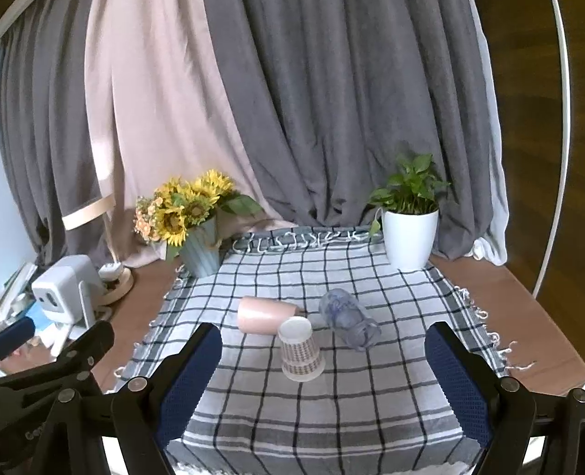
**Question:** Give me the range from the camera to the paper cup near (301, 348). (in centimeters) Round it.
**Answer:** It's roughly 39 cm from the lens.

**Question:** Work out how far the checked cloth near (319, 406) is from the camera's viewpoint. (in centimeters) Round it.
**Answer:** The depth is 37 cm.

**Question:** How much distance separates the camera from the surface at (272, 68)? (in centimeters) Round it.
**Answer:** Roughly 63 cm.

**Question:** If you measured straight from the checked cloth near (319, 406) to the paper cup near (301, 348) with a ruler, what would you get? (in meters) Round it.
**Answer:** Just about 0.10 m.

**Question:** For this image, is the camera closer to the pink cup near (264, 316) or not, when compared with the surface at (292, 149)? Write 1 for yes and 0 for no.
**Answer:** 1

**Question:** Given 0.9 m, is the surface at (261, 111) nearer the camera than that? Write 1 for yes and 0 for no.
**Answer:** 1

